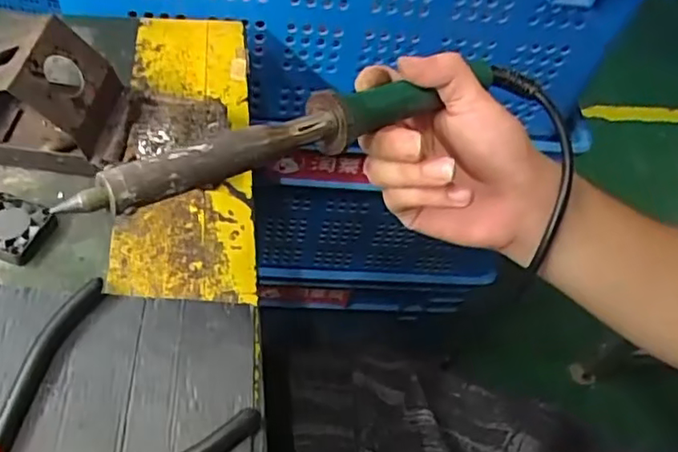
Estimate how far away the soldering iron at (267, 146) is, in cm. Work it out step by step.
Edge pixels: (51, 208), (441, 101)
True span parallel to the image plane ≈ 20.6 cm
Span in pixels = sqrt((441 - 51)^2 + (208 - 101)^2) = 404 px
Focal length ≈ 610 px
Depth = focal length * true span / span in pixels = 610 * 20.6 / 404 = 31.1 cm
